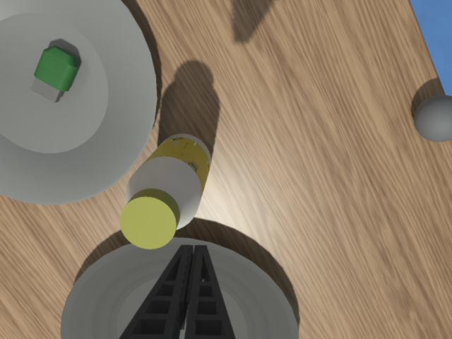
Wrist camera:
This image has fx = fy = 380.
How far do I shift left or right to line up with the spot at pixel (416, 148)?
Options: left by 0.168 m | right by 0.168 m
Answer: right by 0.168 m
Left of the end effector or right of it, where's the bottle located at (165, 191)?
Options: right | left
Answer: left
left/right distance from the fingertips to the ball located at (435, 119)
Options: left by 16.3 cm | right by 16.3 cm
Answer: right by 16.3 cm
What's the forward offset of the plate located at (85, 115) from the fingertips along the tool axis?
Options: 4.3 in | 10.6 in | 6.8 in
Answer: 6.8 in
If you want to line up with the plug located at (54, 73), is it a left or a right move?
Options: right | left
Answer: left
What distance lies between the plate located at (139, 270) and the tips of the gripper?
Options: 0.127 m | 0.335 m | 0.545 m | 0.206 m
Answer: 0.206 m
